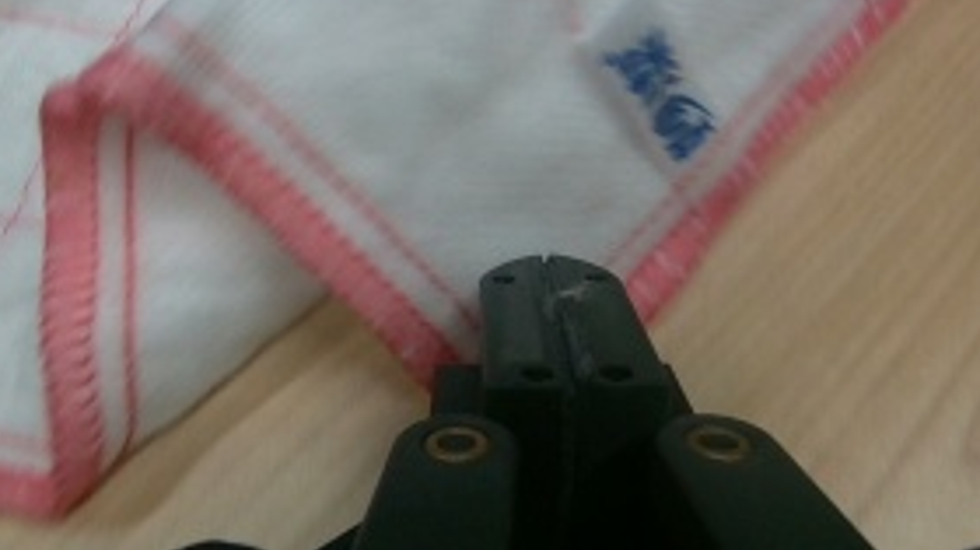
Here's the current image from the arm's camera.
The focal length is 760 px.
At its longest, the small blue-printed label at <677, 117> measures roughly 1.0 inches.
The small blue-printed label at <677, 117> is at a depth of 4.5 inches.
